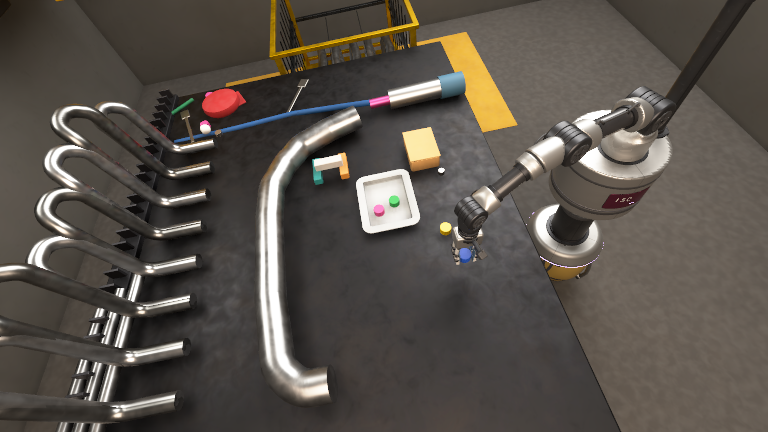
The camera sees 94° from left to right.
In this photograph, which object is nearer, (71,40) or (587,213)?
(587,213)

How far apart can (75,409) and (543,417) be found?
1.349 m

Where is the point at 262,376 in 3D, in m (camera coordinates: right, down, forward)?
(-0.408, 0.539, 1.201)

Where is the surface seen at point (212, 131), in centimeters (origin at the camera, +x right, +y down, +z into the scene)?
(-91.8, -45.2, 191.4)

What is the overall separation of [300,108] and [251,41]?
2.084 metres

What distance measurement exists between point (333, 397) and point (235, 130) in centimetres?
145.1

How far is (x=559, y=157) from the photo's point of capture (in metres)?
0.958

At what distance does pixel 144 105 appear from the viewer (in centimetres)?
348.7

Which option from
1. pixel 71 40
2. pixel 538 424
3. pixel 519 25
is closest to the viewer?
pixel 538 424

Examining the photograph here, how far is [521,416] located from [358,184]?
1.028m

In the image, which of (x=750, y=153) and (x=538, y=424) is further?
(x=750, y=153)

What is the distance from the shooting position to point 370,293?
4.313 ft

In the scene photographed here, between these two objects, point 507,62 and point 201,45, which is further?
point 201,45

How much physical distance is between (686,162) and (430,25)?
2535 millimetres

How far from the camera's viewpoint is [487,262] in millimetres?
1324

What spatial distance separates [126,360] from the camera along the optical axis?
47.74 inches

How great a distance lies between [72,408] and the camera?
1.019 meters

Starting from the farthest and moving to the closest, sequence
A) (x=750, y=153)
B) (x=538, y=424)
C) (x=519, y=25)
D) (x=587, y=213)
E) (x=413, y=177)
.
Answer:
1. (x=519, y=25)
2. (x=750, y=153)
3. (x=413, y=177)
4. (x=587, y=213)
5. (x=538, y=424)

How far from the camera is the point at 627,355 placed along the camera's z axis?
1.793 meters

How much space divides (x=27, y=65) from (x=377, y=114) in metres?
2.513

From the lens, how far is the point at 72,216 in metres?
2.535

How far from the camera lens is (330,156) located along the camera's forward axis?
158.9 cm

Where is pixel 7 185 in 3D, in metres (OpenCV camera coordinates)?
(-2.252, -0.182, 2.139)
